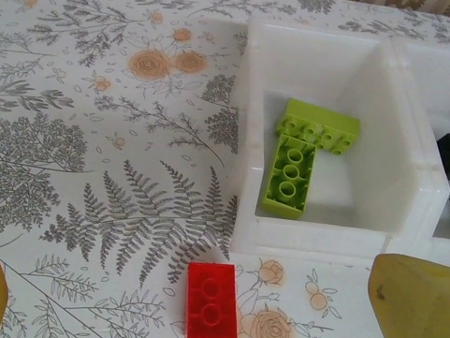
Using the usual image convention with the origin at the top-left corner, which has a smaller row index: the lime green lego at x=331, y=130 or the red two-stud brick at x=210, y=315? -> the lime green lego
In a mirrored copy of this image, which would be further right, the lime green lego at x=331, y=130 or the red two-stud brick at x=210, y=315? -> the red two-stud brick
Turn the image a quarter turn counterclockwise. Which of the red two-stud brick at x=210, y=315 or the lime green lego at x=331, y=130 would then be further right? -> the red two-stud brick
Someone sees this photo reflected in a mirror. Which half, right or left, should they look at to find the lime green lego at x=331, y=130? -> left
